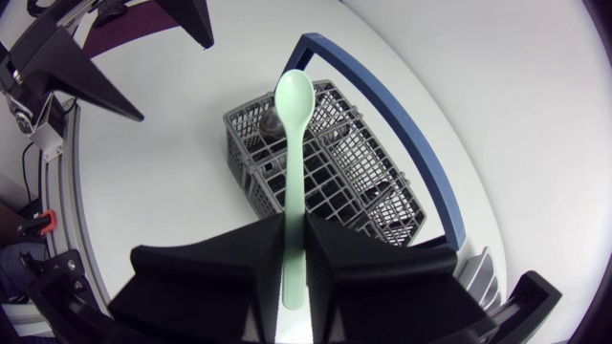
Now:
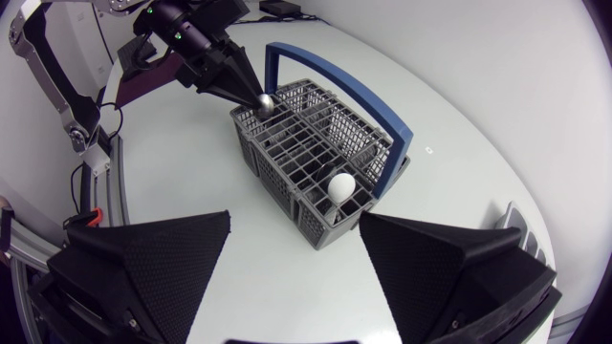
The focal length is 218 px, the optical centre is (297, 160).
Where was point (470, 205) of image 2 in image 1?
hidden
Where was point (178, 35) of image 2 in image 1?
out of view
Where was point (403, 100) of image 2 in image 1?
[408, 113]
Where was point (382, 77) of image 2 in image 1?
[392, 80]
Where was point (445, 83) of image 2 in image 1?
[451, 104]
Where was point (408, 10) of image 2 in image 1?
[439, 18]
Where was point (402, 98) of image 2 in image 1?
[408, 111]
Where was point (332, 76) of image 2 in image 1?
[410, 143]
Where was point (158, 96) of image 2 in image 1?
[129, 52]
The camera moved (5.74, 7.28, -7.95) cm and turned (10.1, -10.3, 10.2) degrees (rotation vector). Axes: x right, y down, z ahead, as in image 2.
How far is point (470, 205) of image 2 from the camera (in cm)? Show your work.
Same point in image 1: hidden, so can't triangulate
Depth by eye: about 34.6 cm
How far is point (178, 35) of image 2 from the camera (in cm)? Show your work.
Same point in image 1: out of view, so can't triangulate
Depth by eye: about 19.5 cm
